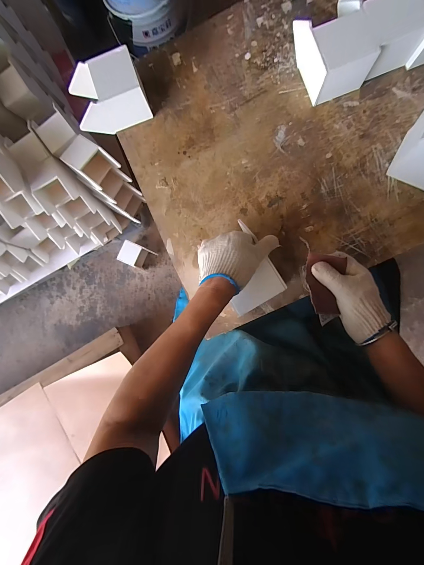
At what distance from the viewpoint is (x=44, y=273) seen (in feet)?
3.434

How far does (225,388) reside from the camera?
0.389 meters

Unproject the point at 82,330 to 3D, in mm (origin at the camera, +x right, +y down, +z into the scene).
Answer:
(-643, 240, 1226)

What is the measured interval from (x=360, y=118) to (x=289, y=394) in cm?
54.2

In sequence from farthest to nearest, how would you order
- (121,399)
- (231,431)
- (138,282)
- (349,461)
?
1. (138,282)
2. (121,399)
3. (231,431)
4. (349,461)

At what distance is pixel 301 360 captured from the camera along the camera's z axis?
0.388m

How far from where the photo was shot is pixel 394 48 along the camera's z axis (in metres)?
0.455

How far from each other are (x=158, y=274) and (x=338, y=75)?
36.10 inches

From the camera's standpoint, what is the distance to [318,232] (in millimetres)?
481

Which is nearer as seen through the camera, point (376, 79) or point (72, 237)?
point (376, 79)

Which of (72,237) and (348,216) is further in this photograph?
(72,237)

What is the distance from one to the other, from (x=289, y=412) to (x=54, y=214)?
0.862m

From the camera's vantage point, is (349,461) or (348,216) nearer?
(349,461)

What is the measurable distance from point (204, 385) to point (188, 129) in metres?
0.512

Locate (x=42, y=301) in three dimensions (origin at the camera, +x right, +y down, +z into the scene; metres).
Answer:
(-0.859, 0.099, 1.247)

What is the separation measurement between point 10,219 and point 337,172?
0.903 meters

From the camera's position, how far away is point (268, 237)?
0.393 m

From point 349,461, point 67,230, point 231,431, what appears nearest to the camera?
point 349,461

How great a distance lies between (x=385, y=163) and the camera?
476mm

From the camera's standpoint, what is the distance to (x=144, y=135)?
53.6cm

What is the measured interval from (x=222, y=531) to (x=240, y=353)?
28.1cm

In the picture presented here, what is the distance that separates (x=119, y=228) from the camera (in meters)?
0.995

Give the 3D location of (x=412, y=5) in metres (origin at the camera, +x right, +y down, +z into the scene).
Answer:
(0.333, -0.460, 0.409)
